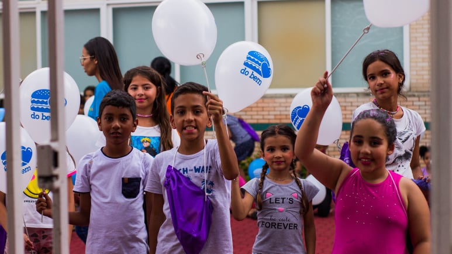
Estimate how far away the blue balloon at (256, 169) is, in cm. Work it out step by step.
Edge pixels: (259, 157), (251, 179)
Actual span ~ 32.2 cm
Apparent span = sqrt((259 - 251)**2 + (179 - 157)**2) = 23 px
Focal length ~ 570 px
Distance = focal length * actual span / apparent span = 570 * 32.2 / 23 = 798.0 cm
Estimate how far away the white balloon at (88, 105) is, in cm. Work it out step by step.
Edge pixels: (92, 95), (84, 114)
Actual span ~ 21.8 cm
Apparent span = sqrt((92 - 84)**2 + (114 - 95)**2) = 21 px
Distance = focal length * actual span / apparent span = 570 * 21.8 / 21 = 591.7 cm
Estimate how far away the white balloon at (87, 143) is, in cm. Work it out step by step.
Edge pixels: (67, 148), (97, 123)
Actual span ~ 28.2 cm
Apparent span = sqrt((97 - 67)**2 + (148 - 123)**2) = 39 px
Distance = focal length * actual span / apparent span = 570 * 28.2 / 39 = 412.2 cm
